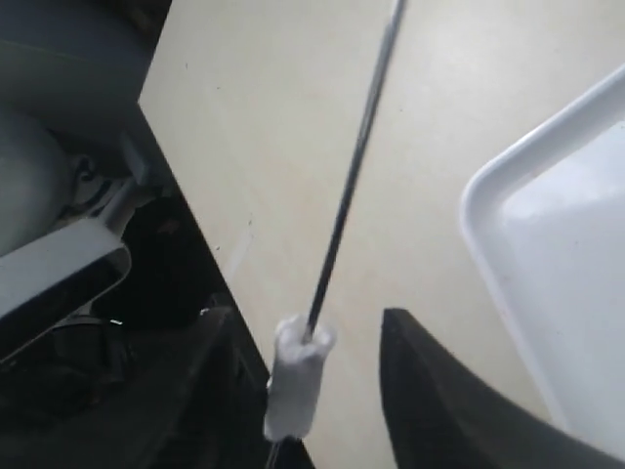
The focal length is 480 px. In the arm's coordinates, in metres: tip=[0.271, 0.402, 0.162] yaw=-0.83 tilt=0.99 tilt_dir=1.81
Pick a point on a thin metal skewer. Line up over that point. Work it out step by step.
Thin metal skewer: pixel (392, 29)
Going straight down, the gripper lands at: (605, 300)
Offset right in the image: about -0.143 m
Offset up in the image: about 0.181 m
Image right, in the arm's axes = (cos(yaw), sin(yaw)) = (cos(-0.83), sin(-0.83)) = (0.675, -0.738)
Image up, in the arm's axes = (-sin(yaw), cos(yaw)) = (0.738, 0.675)
Move = offset right * image right + offset up * image up = -0.143 * (0.675, -0.738) + 0.181 * (0.738, 0.675) = (0.037, 0.228) m
New position = tip + move = (0.271, 0.402) + (0.037, 0.228) = (0.308, 0.630) m
Distance to move = sqrt(0.037^2 + 0.228^2) = 0.231 m
Already lined up (within 0.02 m)? 0.231 >= 0.02, so no
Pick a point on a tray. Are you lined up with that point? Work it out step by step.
Tray: pixel (543, 207)
Going straight down, the gripper lands at: (605, 300)
Offset right in the image: about -0.028 m
Offset up in the image: about 0.045 m
Image right, in the arm's axes = (cos(yaw), sin(yaw)) = (cos(-0.83), sin(-0.83)) = (0.675, -0.738)
Image up, in the arm's axes = (-sin(yaw), cos(yaw)) = (0.738, 0.675)
Move = offset right * image right + offset up * image up = -0.028 * (0.675, -0.738) + 0.045 * (0.738, 0.675) = (0.014, 0.051) m
New position = tip + move = (0.271, 0.402) + (0.014, 0.051) = (0.285, 0.453) m
Distance to move = sqrt(0.014^2 + 0.051^2) = 0.053 m
Lined up (within 0.02 m)? 0.053 >= 0.02, so no
